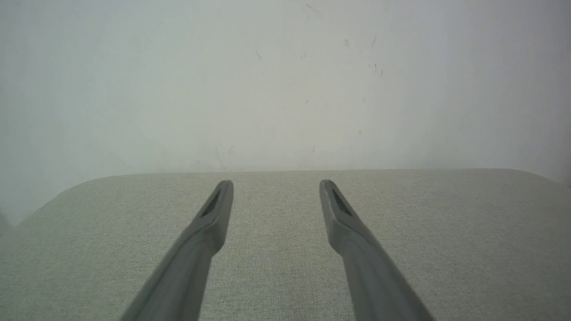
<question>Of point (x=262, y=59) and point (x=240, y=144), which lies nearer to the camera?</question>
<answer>point (x=262, y=59)</answer>
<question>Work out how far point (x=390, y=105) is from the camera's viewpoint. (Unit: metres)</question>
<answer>0.577 m</answer>
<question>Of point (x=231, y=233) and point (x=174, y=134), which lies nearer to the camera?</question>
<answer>point (x=231, y=233)</answer>
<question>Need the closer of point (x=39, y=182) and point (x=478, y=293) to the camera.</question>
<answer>point (x=478, y=293)</answer>
